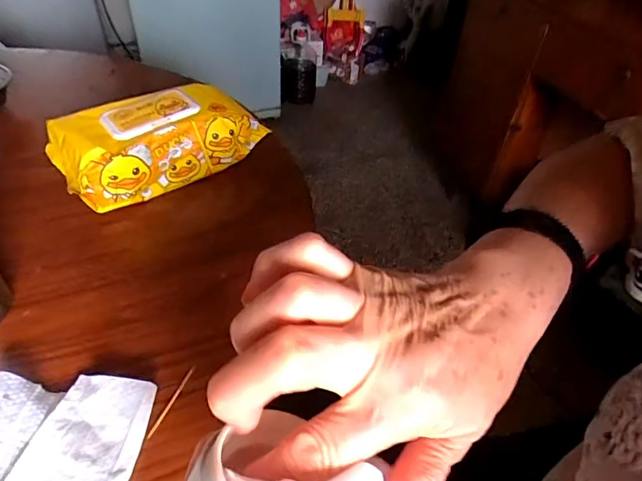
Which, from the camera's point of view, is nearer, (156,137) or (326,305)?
(326,305)

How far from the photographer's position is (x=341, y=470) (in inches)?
6.86

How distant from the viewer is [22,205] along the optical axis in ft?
1.58

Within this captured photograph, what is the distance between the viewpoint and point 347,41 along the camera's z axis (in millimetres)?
2517

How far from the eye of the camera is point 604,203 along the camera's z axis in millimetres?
312

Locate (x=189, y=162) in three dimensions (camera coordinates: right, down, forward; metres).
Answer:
(-0.146, -0.086, 0.517)

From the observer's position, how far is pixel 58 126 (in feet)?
1.60

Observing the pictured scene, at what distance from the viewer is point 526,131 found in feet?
4.42

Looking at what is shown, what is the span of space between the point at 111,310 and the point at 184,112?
22.5 centimetres

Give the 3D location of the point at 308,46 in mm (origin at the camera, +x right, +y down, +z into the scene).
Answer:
(-57, -939, 2224)

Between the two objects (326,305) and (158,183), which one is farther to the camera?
(158,183)

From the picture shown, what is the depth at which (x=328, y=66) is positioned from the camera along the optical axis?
235.9 cm

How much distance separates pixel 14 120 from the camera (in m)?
0.64

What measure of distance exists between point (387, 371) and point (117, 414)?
23.2cm

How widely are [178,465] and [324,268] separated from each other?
0.20 m

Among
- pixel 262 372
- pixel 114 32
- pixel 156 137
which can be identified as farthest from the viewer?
pixel 114 32

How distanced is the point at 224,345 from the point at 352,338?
0.23 meters

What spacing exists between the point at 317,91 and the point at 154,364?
2.30 meters

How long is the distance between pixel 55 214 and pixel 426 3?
7.745ft

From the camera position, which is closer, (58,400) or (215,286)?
(58,400)

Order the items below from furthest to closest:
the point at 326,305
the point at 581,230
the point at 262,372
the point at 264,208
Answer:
the point at 264,208, the point at 581,230, the point at 326,305, the point at 262,372

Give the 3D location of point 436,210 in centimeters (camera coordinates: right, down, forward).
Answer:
(41.7, -10.8, 164.2)

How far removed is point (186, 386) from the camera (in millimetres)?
351
